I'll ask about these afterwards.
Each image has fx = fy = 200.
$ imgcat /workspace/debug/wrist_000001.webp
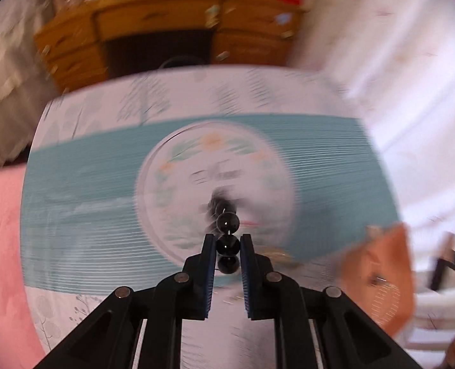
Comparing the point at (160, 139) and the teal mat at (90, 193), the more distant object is the point at (160, 139).
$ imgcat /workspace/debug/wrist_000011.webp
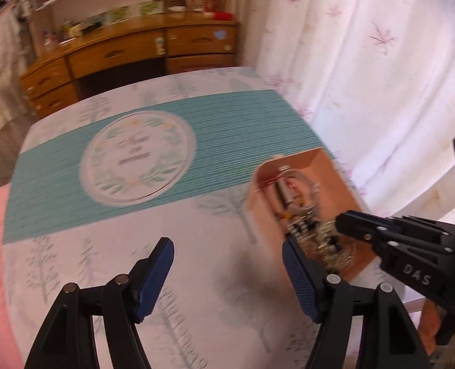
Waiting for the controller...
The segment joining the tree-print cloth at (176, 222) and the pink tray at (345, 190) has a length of 230 mm.
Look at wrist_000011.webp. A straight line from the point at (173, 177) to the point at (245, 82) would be 318 mm long.
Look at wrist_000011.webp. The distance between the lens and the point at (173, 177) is 270 mm.
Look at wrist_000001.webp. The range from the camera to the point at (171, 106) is 279 mm.
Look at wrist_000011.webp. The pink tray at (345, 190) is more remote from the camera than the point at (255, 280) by 32 mm.
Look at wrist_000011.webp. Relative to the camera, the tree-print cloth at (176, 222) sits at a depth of 235 mm.
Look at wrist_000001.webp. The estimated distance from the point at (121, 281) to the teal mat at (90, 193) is 119 mm.
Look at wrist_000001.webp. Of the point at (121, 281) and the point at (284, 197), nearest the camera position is the point at (121, 281).
